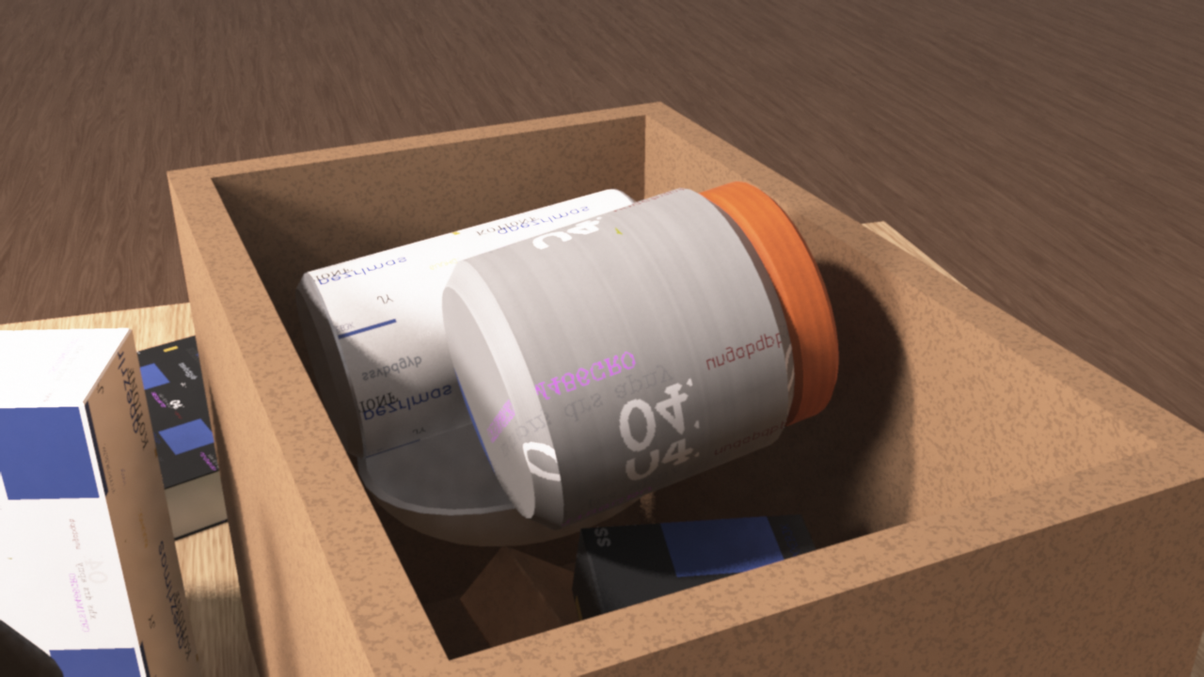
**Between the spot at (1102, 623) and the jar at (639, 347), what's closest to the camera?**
spot at (1102, 623)

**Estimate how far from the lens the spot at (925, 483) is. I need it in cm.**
38.2

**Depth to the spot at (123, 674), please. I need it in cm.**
45.2

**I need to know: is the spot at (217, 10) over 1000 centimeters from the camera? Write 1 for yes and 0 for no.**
0

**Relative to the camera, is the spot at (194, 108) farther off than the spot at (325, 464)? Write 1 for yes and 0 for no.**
1

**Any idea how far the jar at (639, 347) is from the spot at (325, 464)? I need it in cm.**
9.0

